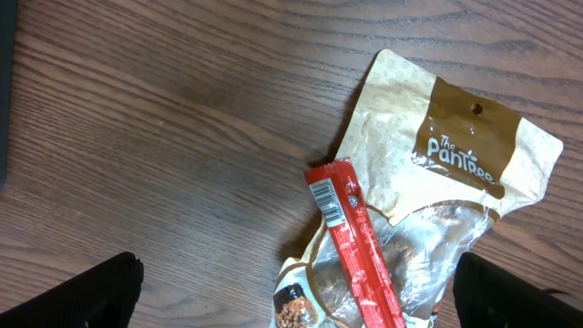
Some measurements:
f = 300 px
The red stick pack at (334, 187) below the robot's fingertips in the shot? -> No.
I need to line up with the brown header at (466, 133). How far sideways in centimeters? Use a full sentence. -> With respect to the gripper tips, the lateral displacement of the brown header at (466, 133) is 11.5 cm right.
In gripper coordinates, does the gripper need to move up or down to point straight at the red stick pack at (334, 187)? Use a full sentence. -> To aim directly at the red stick pack at (334, 187), the end effector must shift, in its own frame, down.
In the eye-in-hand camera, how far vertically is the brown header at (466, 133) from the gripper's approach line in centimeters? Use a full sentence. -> In the wrist view, the vertical jog that puts the tool tip in line with the brown header at (466, 133) is 0.6 cm up.
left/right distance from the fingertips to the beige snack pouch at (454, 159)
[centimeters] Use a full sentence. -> The lateral shift required before the jaws line up with the beige snack pouch at (454, 159) is 10.6 cm right.
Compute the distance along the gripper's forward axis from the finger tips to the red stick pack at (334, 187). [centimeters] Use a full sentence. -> The forward offset of the red stick pack at (334, 187) from the gripper's fingertips along the tool axis is 10.4 cm.
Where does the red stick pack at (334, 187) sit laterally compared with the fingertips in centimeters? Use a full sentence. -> Compared with the fingertips, the red stick pack at (334, 187) sits off to the side by 2.9 cm right.
